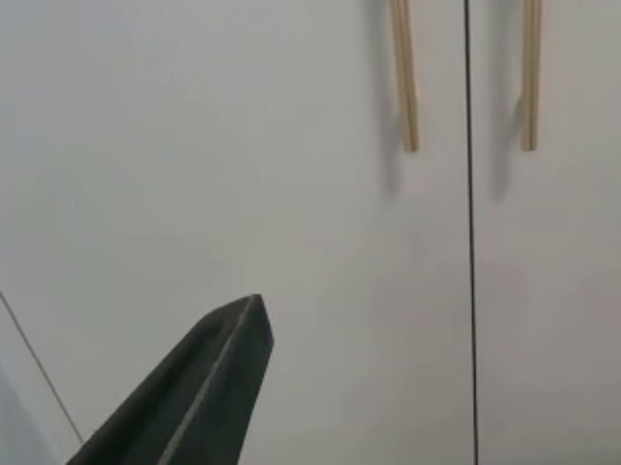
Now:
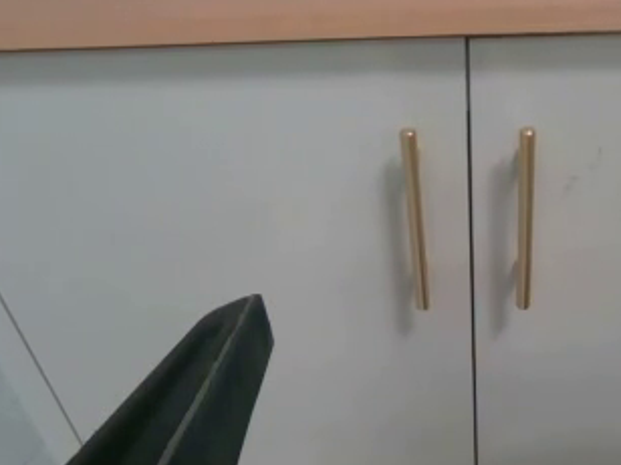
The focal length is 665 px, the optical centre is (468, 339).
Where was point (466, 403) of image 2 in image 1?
[463, 285]
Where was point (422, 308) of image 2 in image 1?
[410, 151]
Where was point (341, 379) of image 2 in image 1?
[320, 251]
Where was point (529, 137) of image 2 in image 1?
out of view
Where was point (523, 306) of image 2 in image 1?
[528, 149]
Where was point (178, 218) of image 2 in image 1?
[123, 32]
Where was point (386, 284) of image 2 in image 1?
[369, 124]
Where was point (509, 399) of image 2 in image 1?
[512, 279]
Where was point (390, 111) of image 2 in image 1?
out of view
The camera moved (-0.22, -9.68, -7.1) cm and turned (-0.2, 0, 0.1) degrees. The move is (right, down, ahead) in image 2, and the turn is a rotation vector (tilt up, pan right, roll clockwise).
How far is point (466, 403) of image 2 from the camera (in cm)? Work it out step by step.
Same point in image 1: (463, 285)
Lens distortion: small
Without the rotation = (463, 285) rotated by (0.2, 0, -0.1) degrees = (463, 283)
Shift in y = 283 − 403 = -120 px
Pixels from centre = 283 − 339 = -56 px
Depth = (focal length × move down − pixels from centre × move ahead) ÷ shift = (665 × (-9.68) − (-56) × (-7.1)) ÷ (-120) = (-6437.2 − 397.6) ÷ (-120) = -6834.8 ÷ (-120) = 57.0 cm
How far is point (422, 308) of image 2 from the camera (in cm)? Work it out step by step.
Same point in image 1: (410, 151)
Lens distortion: small
Without the rotation = (410, 151) rotated by (0.2, 0, -0.1) degrees = (410, 149)
Shift in y = 149 − 308 = -159 px
Pixels from centre = 149 − 339 = -190 px
Depth = (focal length × move down − pixels from centre × move ahead) ÷ shift = (665 × (-9.68) − (-190) × (-7.1)) ÷ (-159) = (-6437.2 − 1349) ÷ (-159) = -7786.2 ÷ (-159) = 49.0 cm
